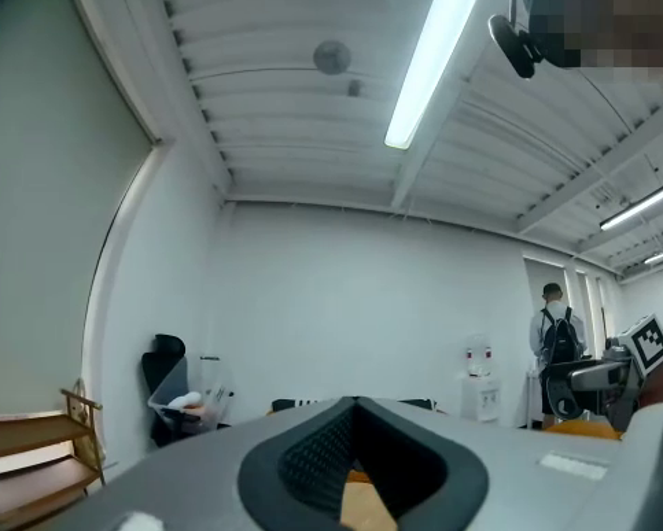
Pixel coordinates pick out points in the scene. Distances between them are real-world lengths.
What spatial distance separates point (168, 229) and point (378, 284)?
1.96 m

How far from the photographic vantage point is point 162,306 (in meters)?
1.38

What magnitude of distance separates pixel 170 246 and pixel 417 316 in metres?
2.36

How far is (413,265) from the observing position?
86.44 inches

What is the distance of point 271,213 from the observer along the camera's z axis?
2377 millimetres

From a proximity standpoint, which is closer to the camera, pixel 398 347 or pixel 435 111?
pixel 435 111

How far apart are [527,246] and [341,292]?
10.086 ft

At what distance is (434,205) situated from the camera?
2320mm

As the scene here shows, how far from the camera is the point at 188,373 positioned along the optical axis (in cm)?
147.2

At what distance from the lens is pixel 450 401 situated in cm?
162.6

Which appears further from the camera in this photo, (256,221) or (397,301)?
(256,221)

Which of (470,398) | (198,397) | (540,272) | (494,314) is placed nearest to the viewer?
(198,397)

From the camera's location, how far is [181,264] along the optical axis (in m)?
1.65

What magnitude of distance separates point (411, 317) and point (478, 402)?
1101mm

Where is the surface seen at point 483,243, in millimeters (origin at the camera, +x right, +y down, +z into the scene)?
(2040, -361, 2388)

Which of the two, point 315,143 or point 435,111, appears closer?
point 435,111

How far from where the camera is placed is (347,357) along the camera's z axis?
1.81m

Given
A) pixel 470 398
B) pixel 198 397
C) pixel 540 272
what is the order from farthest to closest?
1. pixel 540 272
2. pixel 470 398
3. pixel 198 397

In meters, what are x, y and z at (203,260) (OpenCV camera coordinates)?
(-1.301, -0.085, 1.986)

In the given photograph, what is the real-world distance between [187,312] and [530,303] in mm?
4102

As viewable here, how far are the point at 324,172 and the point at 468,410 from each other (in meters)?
2.90

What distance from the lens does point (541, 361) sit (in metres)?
1.17

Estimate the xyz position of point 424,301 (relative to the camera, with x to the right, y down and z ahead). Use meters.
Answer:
(0.995, 0.367, 2.041)
